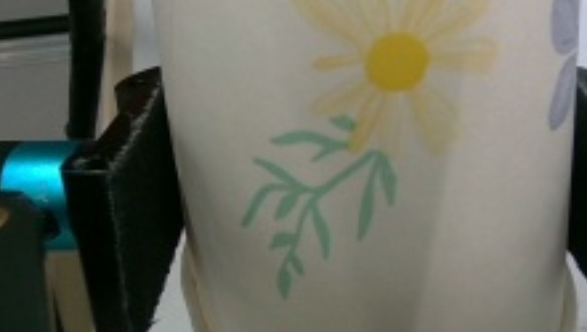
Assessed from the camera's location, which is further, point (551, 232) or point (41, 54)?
point (41, 54)

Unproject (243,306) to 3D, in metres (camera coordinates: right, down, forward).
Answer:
(-0.007, 0.021, 0.088)

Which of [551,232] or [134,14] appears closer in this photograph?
[551,232]

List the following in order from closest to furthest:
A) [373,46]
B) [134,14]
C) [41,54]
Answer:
1. [373,46]
2. [134,14]
3. [41,54]

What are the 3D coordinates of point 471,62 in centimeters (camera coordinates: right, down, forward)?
(2.2, -1.3, 7.0)

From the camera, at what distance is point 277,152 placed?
7.5cm

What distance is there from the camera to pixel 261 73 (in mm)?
73

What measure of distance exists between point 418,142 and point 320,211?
1.6 cm

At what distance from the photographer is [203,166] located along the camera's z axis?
8.4 cm

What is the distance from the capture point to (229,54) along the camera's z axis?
74 millimetres

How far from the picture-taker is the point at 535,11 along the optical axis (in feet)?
0.235

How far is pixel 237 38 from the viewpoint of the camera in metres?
0.072

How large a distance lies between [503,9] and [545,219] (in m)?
0.033

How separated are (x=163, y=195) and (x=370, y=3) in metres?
0.046

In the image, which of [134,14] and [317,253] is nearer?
[317,253]

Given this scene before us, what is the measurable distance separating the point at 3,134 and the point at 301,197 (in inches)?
51.04

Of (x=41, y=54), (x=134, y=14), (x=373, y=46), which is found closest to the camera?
(x=373, y=46)

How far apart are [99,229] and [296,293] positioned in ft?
0.092

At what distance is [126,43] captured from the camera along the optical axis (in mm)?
307

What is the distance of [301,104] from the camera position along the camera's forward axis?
7.2 cm

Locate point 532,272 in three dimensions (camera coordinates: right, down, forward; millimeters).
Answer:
(35, 16, 85)

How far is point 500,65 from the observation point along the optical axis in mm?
72
